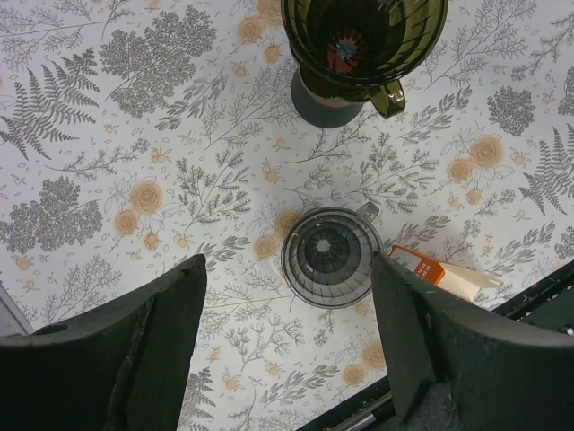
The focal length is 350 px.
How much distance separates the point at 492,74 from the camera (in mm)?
430

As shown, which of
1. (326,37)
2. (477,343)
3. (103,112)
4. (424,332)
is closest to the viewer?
(477,343)

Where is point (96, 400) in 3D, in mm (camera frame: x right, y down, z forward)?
(-37, 35, 66)

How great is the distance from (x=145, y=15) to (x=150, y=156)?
0.169 metres

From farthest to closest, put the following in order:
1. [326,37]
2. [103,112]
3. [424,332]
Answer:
[103,112], [326,37], [424,332]

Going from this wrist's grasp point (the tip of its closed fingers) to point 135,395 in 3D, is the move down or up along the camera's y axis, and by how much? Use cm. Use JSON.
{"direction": "down", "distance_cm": 2.3}

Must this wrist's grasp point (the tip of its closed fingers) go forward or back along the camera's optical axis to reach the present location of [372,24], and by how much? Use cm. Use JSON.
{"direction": "forward", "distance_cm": 12.4}

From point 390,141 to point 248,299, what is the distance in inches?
10.44

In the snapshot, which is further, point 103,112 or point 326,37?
point 103,112

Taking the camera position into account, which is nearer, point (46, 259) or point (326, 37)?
point (326, 37)

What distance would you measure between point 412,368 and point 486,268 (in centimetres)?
40.8

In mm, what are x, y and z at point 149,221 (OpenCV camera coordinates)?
(-178, 6, 437)

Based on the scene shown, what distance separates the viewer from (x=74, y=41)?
420 millimetres

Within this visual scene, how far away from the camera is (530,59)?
1.408 feet

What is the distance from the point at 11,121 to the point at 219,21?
28.3cm

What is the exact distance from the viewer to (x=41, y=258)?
438 mm

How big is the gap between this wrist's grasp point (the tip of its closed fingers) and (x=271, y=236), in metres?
0.292

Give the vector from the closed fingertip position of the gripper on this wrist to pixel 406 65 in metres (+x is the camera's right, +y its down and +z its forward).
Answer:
(0.076, -0.117, 0.076)

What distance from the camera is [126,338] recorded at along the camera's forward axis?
0.254 feet

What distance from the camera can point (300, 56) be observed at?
0.742 feet

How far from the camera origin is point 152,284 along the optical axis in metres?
0.109

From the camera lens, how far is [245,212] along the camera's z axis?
0.438m

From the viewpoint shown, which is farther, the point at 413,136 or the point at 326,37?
the point at 413,136

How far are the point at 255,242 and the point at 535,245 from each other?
0.358m

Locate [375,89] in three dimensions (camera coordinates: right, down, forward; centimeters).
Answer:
(5.7, -8.8, 24.2)

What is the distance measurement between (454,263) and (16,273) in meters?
0.554

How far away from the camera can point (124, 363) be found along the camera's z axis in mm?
77
